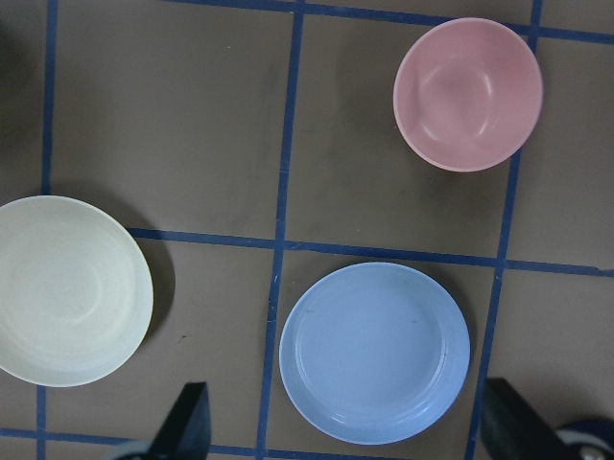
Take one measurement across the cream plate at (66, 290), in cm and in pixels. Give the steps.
True span ≈ 19.6 cm
Edges: (76, 200), (76, 385)
Apparent span = 385 - 200 = 185 px
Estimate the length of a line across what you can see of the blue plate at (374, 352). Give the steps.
True span ≈ 20.1 cm
Edges: (278, 353), (469, 353)
Apparent span = 469 - 278 = 191 px
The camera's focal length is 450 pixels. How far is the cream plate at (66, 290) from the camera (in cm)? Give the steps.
Depth = focal length * true span / apparent span = 450 * 19.6 / 185 = 47.7 cm
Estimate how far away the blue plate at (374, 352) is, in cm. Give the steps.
Depth = focal length * true span / apparent span = 450 * 20.1 / 191 = 47.4 cm
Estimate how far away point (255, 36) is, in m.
0.444
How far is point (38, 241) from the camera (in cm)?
45.7
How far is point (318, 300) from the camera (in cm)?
47.2
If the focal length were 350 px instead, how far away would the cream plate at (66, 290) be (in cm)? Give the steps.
Depth = focal length * true span / apparent span = 350 * 19.6 / 185 = 37.1 cm
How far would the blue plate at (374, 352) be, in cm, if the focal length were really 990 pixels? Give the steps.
Depth = focal length * true span / apparent span = 990 * 20.1 / 191 = 104.2 cm
